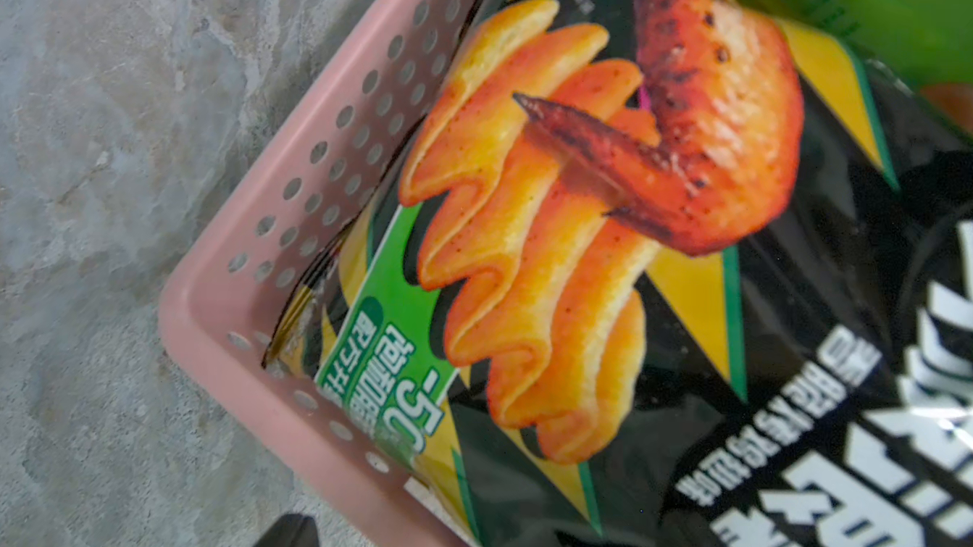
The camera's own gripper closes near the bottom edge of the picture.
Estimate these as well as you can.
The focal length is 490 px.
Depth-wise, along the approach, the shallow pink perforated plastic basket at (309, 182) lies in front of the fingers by 0.10 m.
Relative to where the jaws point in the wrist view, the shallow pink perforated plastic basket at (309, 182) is 0.03 m up.
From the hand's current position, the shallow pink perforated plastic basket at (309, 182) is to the left.
